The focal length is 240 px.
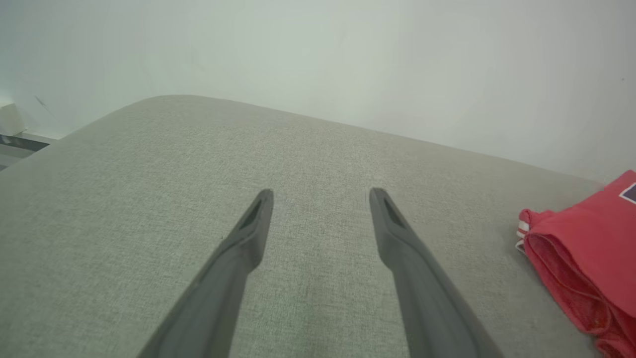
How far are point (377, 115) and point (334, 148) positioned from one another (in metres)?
0.312

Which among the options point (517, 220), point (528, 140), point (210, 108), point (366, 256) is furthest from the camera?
point (528, 140)

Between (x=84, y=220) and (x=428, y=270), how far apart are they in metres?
0.241

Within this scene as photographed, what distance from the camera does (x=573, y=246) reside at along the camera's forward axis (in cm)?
17.8

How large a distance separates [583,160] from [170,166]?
933mm

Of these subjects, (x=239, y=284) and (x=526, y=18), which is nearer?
(x=239, y=284)

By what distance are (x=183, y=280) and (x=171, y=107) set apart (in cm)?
30.4

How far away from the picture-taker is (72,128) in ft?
2.096

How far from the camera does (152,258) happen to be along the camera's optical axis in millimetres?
166

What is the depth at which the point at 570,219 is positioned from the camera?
0.200 m

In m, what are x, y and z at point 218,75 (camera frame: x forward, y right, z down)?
(0.543, -0.225, -0.259)

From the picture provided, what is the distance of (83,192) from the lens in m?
0.202

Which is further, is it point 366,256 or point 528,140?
point 528,140

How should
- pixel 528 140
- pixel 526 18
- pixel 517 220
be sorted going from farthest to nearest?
pixel 528 140
pixel 526 18
pixel 517 220

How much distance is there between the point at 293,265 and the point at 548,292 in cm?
22.1

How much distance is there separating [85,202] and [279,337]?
0.638 ft

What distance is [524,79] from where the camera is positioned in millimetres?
508

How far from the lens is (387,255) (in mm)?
84

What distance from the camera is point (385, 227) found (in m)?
0.084

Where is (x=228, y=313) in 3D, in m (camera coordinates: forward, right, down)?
(0.067, -0.025, 0.035)

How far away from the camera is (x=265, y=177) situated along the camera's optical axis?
24.4 centimetres

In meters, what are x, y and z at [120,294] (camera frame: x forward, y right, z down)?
(0.147, -0.124, 0.066)

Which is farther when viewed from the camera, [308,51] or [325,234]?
[308,51]
